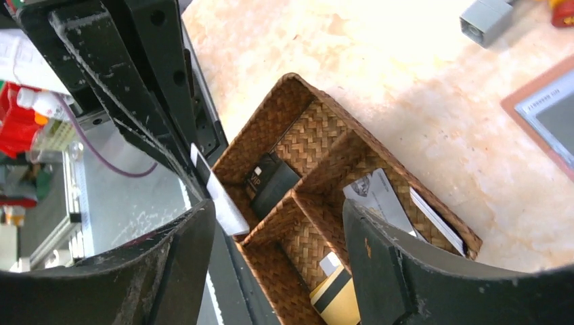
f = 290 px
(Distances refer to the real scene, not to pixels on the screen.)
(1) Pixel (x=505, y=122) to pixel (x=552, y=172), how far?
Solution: 59 millimetres
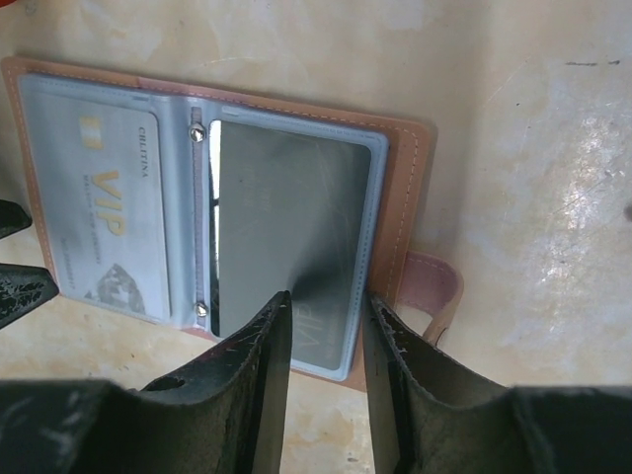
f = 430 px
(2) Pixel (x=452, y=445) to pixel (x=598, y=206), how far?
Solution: 103 millimetres
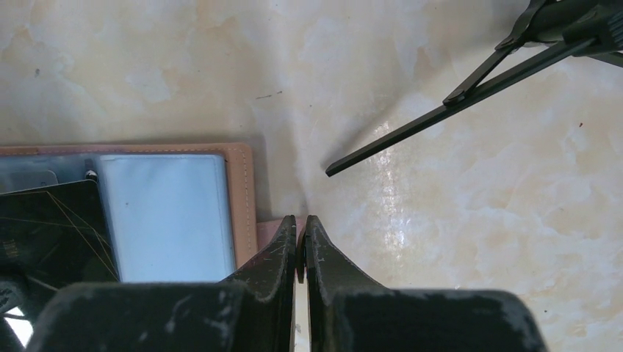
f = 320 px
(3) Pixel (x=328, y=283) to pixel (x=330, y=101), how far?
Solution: 97 millimetres
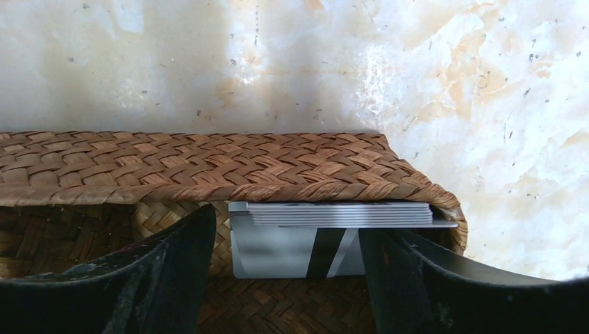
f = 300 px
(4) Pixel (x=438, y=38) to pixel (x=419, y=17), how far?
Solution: 14 millimetres
